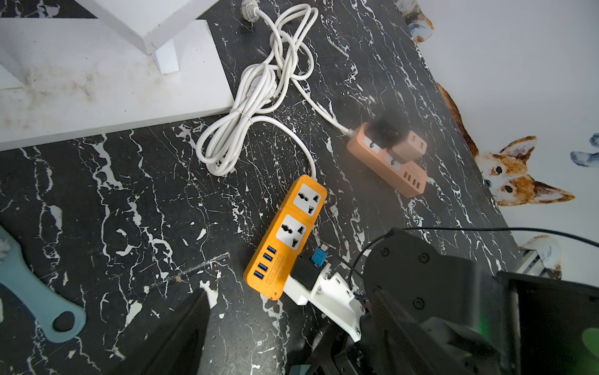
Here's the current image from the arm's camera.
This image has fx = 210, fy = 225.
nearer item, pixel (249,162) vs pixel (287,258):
Pixel (287,258).
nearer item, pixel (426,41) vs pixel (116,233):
Pixel (116,233).
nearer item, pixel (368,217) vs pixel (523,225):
Pixel (368,217).
